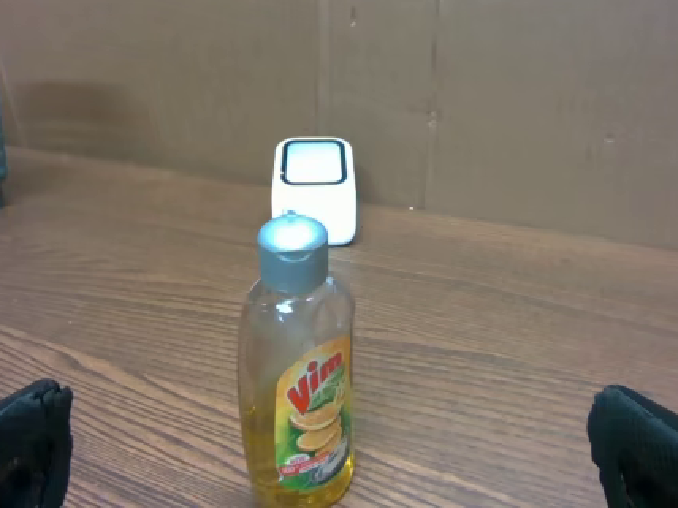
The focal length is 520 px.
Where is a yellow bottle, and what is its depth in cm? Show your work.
Pixel: (295, 344)
Edges: (238, 360), (350, 360)
Size in the image = 350 - 238 = 112 px
Physical size ~ 5.3 cm
Depth = focal length * physical size / size in the image = 520 * 5.3 / 112 = 24.6 cm
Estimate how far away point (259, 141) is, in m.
0.722
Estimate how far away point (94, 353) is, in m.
0.397
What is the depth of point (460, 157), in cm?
61.2
